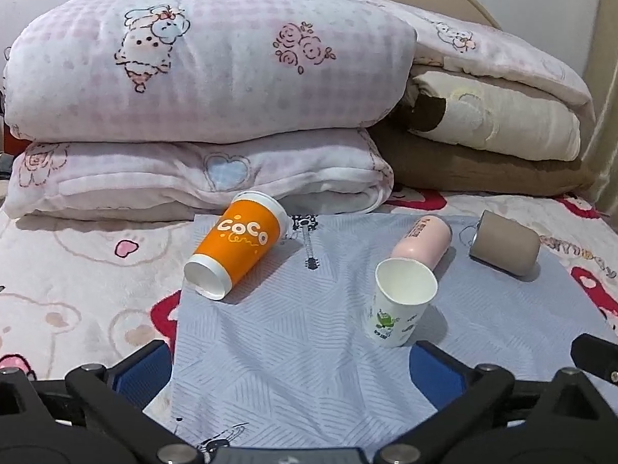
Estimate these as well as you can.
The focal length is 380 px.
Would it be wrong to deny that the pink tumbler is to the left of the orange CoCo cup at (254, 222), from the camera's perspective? No
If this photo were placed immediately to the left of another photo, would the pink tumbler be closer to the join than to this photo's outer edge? Yes
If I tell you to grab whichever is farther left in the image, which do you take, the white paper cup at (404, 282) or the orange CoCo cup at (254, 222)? The orange CoCo cup
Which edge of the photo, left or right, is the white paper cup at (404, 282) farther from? Left
